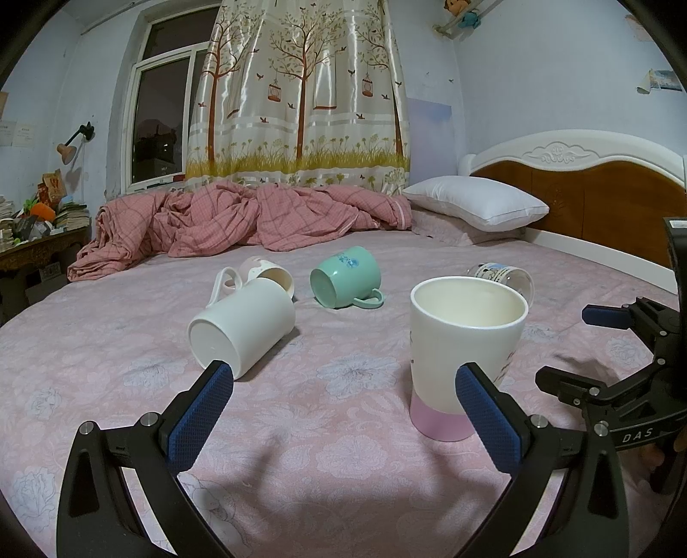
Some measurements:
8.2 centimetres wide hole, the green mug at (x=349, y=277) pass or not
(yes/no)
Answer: No
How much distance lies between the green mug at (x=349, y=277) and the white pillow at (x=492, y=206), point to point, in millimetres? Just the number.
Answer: 706
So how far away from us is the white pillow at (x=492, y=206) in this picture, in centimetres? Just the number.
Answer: 79.3
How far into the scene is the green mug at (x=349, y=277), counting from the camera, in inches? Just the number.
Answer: 16.1
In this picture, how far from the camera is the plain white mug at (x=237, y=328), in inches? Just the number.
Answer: 9.1
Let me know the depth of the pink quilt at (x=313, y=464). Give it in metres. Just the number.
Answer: 0.147
